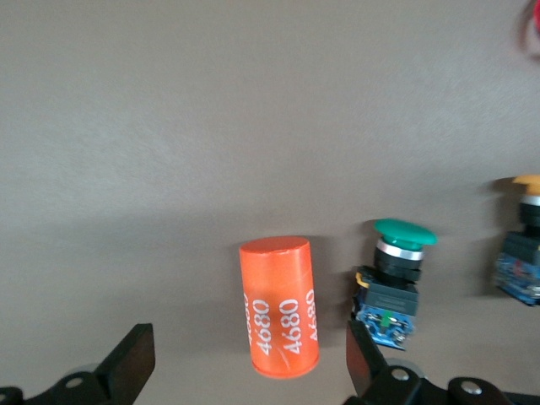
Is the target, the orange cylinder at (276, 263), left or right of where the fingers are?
Right

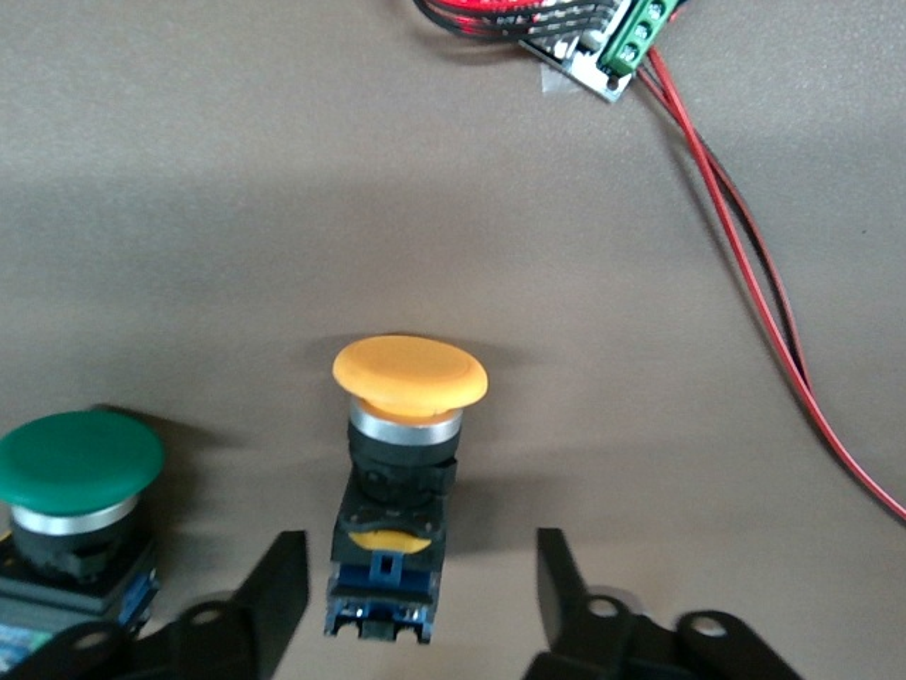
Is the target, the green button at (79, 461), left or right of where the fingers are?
Left

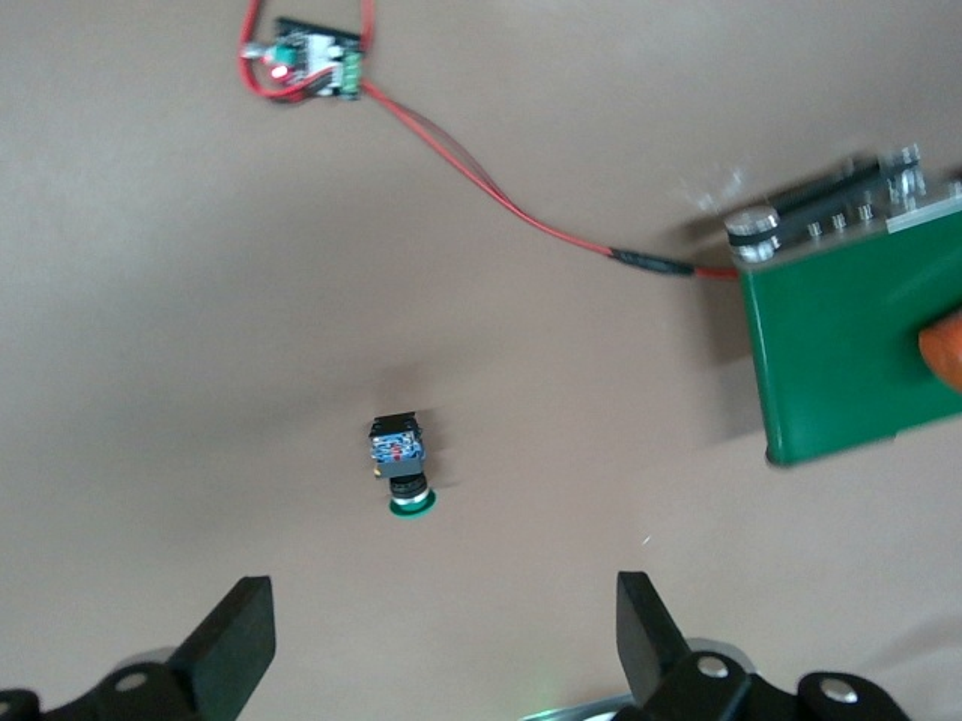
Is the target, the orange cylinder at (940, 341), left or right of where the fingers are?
Right

